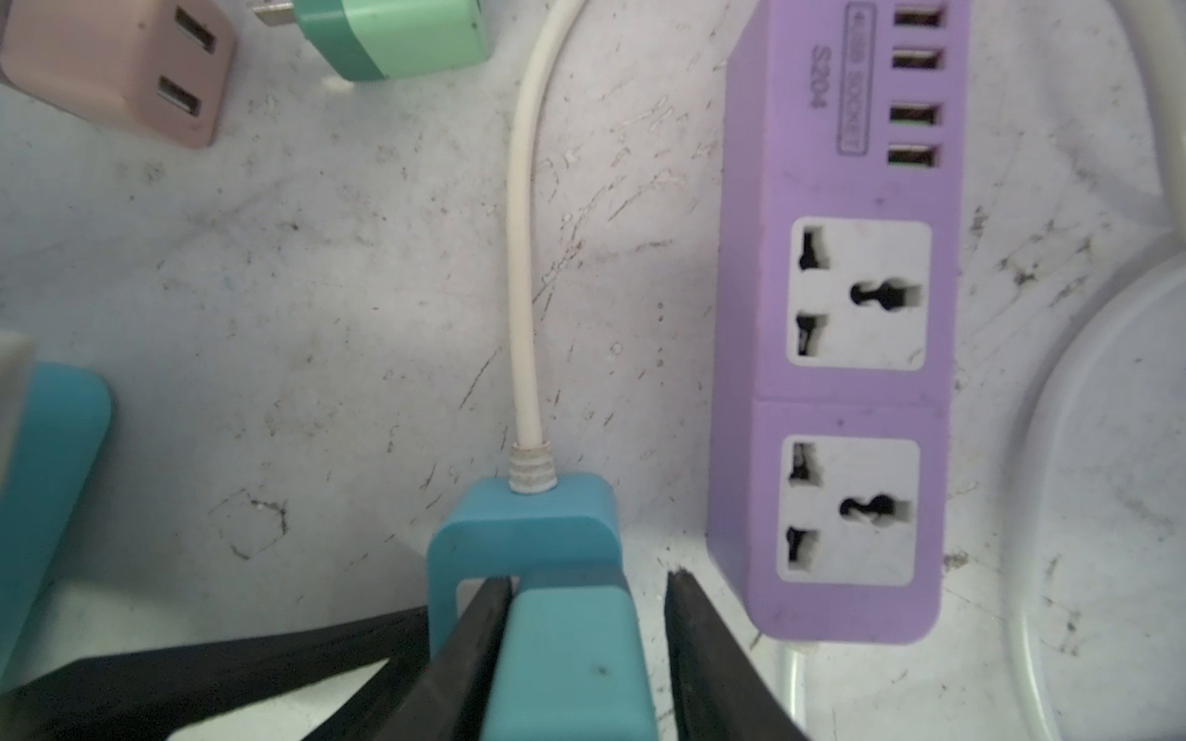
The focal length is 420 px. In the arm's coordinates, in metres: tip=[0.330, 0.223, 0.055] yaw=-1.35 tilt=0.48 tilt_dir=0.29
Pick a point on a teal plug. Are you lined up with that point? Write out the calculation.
Teal plug: at (572, 661)
Where the gripper would land: (580, 596)
Gap right in the picture ≈ 0.000 m
Gap up in the picture ≈ 0.003 m
Picture right, in the arm's axes = (cos(yaw), sin(yaw)) = (cos(-1.35), sin(-1.35)) = (0.219, -0.976)
Picture up, in the arm's axes = (-sin(yaw), cos(yaw)) = (0.976, 0.219)
Move = gap right × picture right + gap up × picture up = 0.000 × (0.219, -0.976) + 0.003 × (0.976, 0.219) = (0.003, 0.001) m
Goal = tip + move = (0.330, 0.223) + (0.003, 0.001) = (0.333, 0.224) m
Length of the move = √(0.003² + 0.001²) = 0.003 m
Lined up (within 0.02 m)? 0.003 < 0.02, so yes
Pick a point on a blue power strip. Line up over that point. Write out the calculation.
Blue power strip: at (522, 533)
Where the gripper would land: (580, 596)
Gap right in the picture ≈ -0.015 m
Gap up in the picture ≈ 0.011 m
Picture right, in the arm's axes = (cos(yaw), sin(yaw)) = (cos(-1.35), sin(-1.35)) = (0.219, -0.976)
Picture up, in the arm's axes = (-sin(yaw), cos(yaw)) = (0.976, 0.219)
Move = gap right × picture right + gap up × picture up = -0.015 × (0.219, -0.976) + 0.011 × (0.976, 0.219) = (0.007, 0.017) m
Goal = tip + move = (0.330, 0.223) + (0.007, 0.017) = (0.337, 0.240) m
Length of the move = √(0.007² + 0.017²) = 0.018 m
Lined up already (within 0.02 m)? 0.018 < 0.02, so yes
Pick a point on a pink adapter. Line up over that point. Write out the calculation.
Pink adapter: at (116, 63)
Where the gripper would land: (580, 596)
Gap right in the picture ≈ -0.119 m
Gap up in the picture ≈ 0.121 m
Picture right, in the arm's axes = (cos(yaw), sin(yaw)) = (cos(-1.35), sin(-1.35)) = (0.219, -0.976)
Picture up, in the arm's axes = (-sin(yaw), cos(yaw)) = (0.976, 0.219)
Move = gap right × picture right + gap up × picture up = -0.119 × (0.219, -0.976) + 0.121 × (0.976, 0.219) = (0.092, 0.143) m
Goal = tip + move = (0.330, 0.223) + (0.092, 0.143) = (0.422, 0.366) m
Length of the move = √(0.092² + 0.143²) = 0.170 m
Lined up already (within 0.02 m)? 0.170 ≥ 0.02, so no
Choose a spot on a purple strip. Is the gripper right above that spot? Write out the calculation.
Purple strip: at (834, 322)
Where the gripper would land: (580, 596)
Gap right in the picture ≈ 0.061 m
Gap up in the picture ≈ 0.059 m
Picture right, in the arm's axes = (cos(yaw), sin(yaw)) = (cos(-1.35), sin(-1.35)) = (0.219, -0.976)
Picture up, in the arm's axes = (-sin(yaw), cos(yaw)) = (0.976, 0.219)
Move = gap right × picture right + gap up × picture up = 0.061 × (0.219, -0.976) + 0.059 × (0.976, 0.219) = (0.071, -0.047) m
Goal = tip + move = (0.330, 0.223) + (0.071, -0.047) = (0.401, 0.176) m
Length of the move = √(0.071² + (-0.047)²) = 0.085 m
Lined up (within 0.02 m)? 0.085 ≥ 0.02, so no
